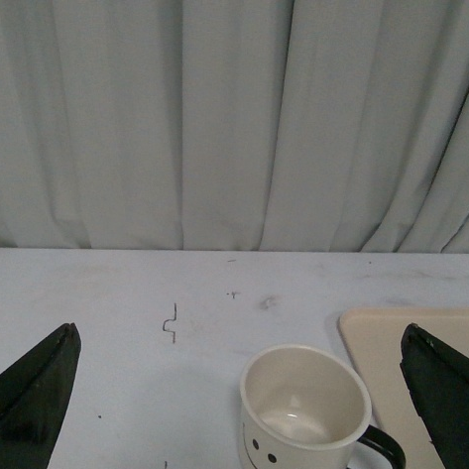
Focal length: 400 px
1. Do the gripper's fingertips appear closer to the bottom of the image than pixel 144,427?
no
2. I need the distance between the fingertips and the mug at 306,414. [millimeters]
320
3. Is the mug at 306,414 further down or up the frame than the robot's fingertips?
down
